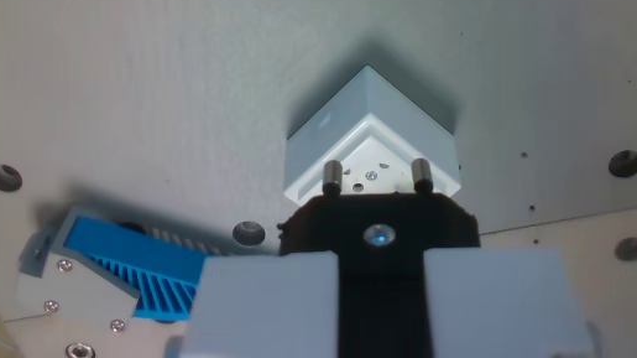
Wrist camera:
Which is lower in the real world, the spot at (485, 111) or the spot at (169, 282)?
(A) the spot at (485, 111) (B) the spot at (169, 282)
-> A
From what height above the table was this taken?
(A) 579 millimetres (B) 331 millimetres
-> B
